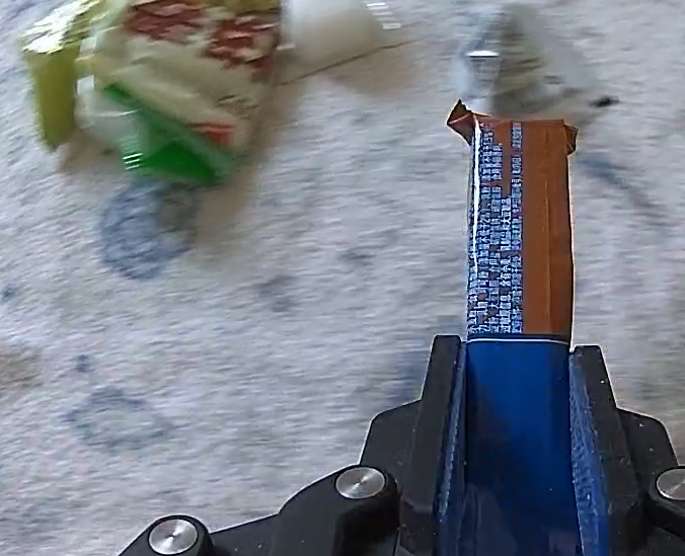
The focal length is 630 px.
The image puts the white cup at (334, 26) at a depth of 22.7 centimetres.
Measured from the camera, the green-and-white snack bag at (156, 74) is 19.8 centimetres away.
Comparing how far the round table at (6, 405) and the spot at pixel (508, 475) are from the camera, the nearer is the spot at pixel (508, 475).
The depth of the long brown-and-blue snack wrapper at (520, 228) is 11.7 centimetres.
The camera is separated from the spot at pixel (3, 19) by 27.6 centimetres.
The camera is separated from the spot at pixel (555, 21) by 24.2 centimetres.
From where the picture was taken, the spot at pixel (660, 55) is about 23.5 centimetres away.
